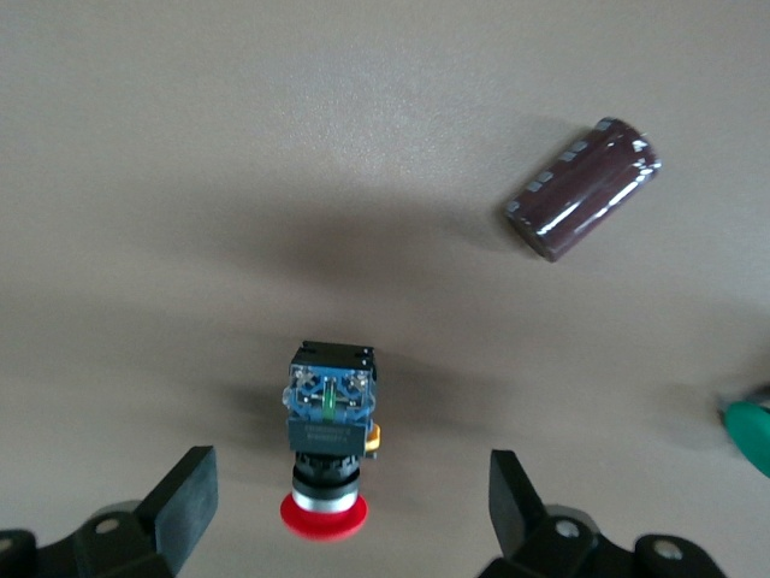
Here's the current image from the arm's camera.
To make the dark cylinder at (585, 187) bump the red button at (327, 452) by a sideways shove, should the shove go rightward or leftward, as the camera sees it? Leftward
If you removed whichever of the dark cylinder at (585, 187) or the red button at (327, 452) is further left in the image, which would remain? The dark cylinder
